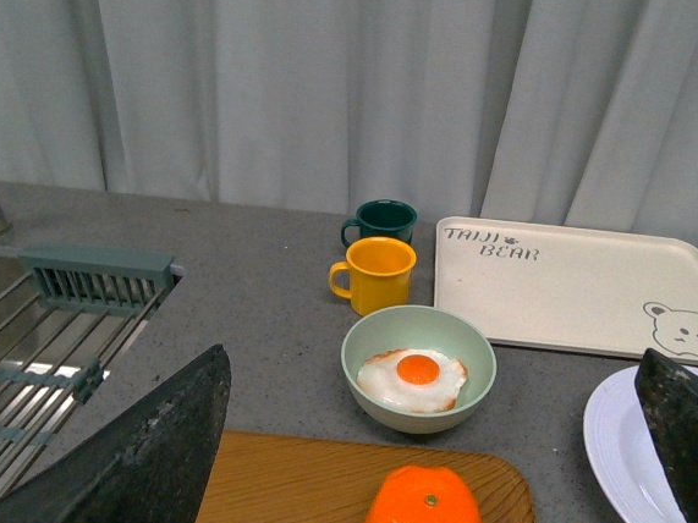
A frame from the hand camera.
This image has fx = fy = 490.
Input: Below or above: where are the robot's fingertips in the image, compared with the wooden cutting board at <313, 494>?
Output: The robot's fingertips appear above the wooden cutting board at <313, 494> in the image.
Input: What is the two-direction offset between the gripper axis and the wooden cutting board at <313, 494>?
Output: Move the gripper 6.2 centimetres left and 25.4 centimetres down.
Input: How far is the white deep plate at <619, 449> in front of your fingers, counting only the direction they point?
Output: The white deep plate at <619, 449>: 18.7 centimetres.
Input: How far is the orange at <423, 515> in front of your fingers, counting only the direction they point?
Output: The orange at <423, 515>: 10.2 centimetres.
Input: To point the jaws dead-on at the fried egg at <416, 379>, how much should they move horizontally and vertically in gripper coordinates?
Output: In gripper coordinates, pointing the fingers straight at the fried egg at <416, 379> calls for a shift of 1.9 centimetres right and 23.6 centimetres down.
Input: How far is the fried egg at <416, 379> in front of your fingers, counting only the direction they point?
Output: The fried egg at <416, 379>: 25.7 centimetres.
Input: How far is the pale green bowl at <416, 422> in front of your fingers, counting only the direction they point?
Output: The pale green bowl at <416, 422>: 19.0 centimetres.
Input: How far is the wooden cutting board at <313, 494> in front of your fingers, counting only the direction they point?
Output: The wooden cutting board at <313, 494>: 15.1 centimetres.
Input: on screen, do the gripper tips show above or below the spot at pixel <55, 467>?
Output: In the shot, the gripper tips are above the spot at pixel <55, 467>.
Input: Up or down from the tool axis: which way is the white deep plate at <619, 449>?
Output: In the tool frame, the vertical direction toward the white deep plate at <619, 449> is down.
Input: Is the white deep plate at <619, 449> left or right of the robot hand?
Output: Right, that's it.
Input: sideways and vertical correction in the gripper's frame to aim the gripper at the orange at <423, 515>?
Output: Aligning the claw with the orange at <423, 515> in the tool frame takes 1.4 centimetres right and 20.5 centimetres down.
